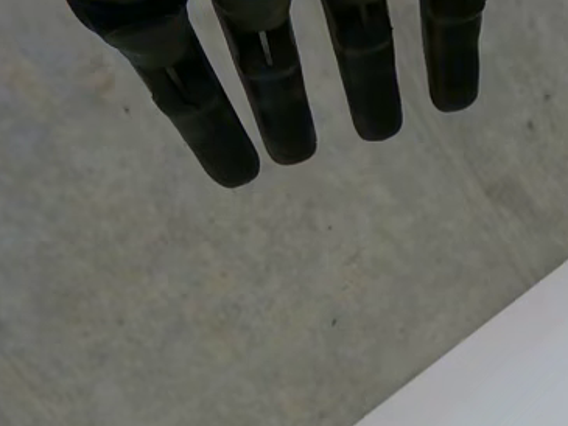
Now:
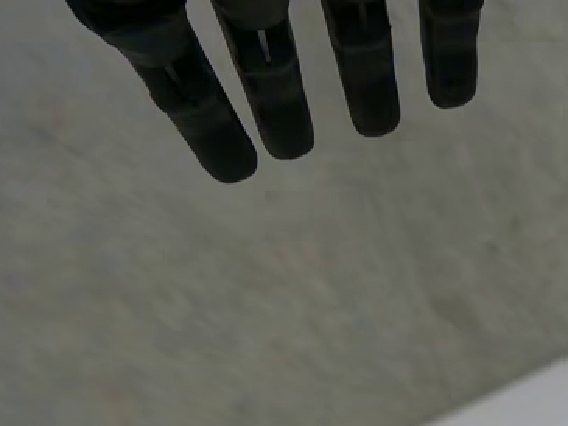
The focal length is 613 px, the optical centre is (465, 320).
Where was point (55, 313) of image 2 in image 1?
[149, 266]
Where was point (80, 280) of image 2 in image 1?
[163, 231]
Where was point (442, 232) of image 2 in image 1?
[480, 119]
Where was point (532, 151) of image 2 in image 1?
[548, 21]
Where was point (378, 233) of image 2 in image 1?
[422, 132]
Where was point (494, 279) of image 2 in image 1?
[537, 155]
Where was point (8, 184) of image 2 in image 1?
[77, 152]
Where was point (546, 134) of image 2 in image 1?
[558, 1]
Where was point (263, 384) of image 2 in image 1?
[350, 296]
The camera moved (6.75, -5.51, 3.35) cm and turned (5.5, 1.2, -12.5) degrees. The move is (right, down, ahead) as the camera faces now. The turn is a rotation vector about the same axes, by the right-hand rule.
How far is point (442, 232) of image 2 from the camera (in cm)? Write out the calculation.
Same point in image 1: (480, 119)
Lens distortion: small
With the camera's turn undone = (480, 119) rotated by (-5.5, -1.2, 12.5) degrees = (503, 188)
Parallax in x = 503 - 442 = 61 px
Pixels from centre = 503 - 465 = 38 px
Depth = (focal length · move right - pixels from centre · move ahead) / parallax = (613 · 6.75 - 38 · 3.35) / 61 = (4137.75 - 127.3) / 61 = 4010.45 / 61 = 65.7 cm
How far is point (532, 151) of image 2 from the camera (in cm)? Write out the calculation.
Same point in image 1: (548, 21)
Lens distortion: small
With the camera's turn undone = (548, 21) rotated by (-5.5, -1.2, 12.5) degrees = (586, 113)
Parallax in x = 586 - 532 = 54 px
Pixels from centre = 586 - 465 = 121 px
Depth = (focal length · move right - pixels from centre · move ahead) / parallax = (613 · 6.75 - 121 · 3.35) / 54 = (4137.75 - 405.35) / 54 = 3732.4 / 54 = 69.1 cm
